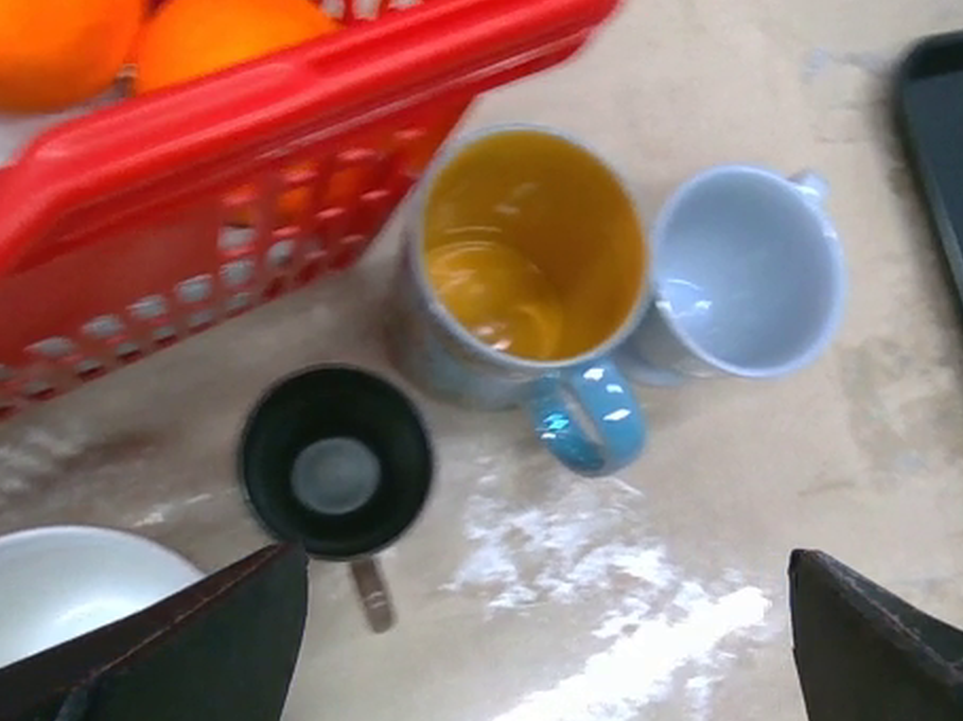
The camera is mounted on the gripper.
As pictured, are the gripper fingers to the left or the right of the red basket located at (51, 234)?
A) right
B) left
A
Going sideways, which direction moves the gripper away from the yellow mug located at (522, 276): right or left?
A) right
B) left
A
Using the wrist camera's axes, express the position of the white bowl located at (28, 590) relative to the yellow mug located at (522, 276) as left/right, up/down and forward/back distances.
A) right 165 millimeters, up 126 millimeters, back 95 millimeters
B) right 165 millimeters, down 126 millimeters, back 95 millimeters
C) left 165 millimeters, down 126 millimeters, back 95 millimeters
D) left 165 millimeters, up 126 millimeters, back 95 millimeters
C
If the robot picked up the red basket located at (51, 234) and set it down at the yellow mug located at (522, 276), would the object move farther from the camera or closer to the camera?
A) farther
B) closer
A
